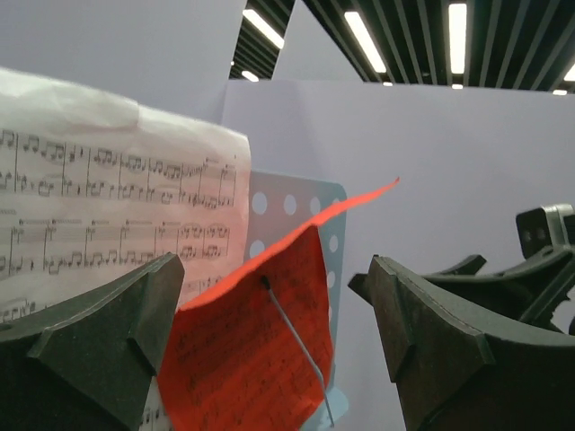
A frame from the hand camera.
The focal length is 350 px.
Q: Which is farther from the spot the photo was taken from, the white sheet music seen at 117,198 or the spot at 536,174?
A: The spot at 536,174.
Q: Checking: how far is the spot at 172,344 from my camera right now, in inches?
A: 9.7 inches.
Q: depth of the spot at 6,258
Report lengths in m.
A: 0.166 metres.
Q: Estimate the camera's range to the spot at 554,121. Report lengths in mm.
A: 528 millimetres.
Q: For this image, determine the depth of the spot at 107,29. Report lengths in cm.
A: 57.4 centimetres.
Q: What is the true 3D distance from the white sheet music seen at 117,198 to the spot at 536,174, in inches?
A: 23.3 inches.
